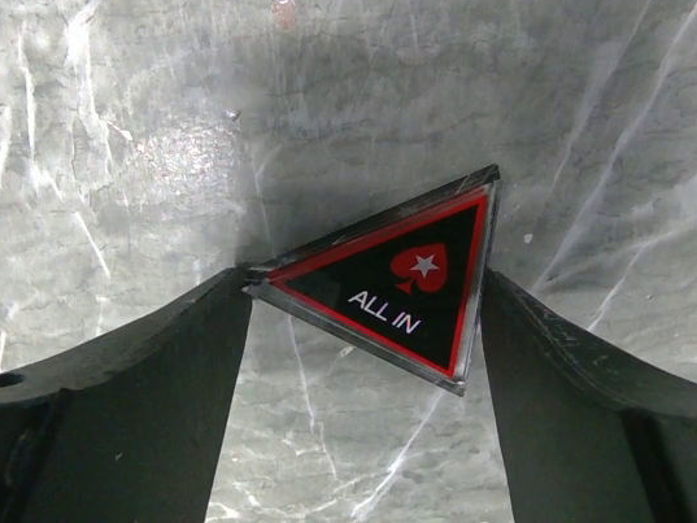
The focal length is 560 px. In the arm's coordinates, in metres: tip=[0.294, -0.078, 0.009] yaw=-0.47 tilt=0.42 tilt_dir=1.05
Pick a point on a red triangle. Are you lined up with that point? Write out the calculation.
Red triangle: pixel (390, 283)
Going straight down, the gripper lands at: (363, 280)
Offset right in the picture ≈ 0.007 m
Offset up in the picture ≈ 0.004 m
Picture right, in the arm's axes = (cos(yaw), sin(yaw)) = (cos(-0.47), sin(-0.47)) = (0.892, -0.453)
Picture up, in the arm's axes = (-sin(yaw), cos(yaw)) = (0.453, 0.892)
Move = offset right × picture right + offset up × picture up = 0.007 × (0.892, -0.453) + 0.004 × (0.453, 0.892) = (0.008, 0.000) m
Target = tip + move = (0.294, -0.078) + (0.008, 0.000) = (0.302, -0.078) m
Distance to move = √(0.008² + 0.000²) = 0.008 m
Lined up (within 0.02 m)? 0.008 < 0.02, so yes
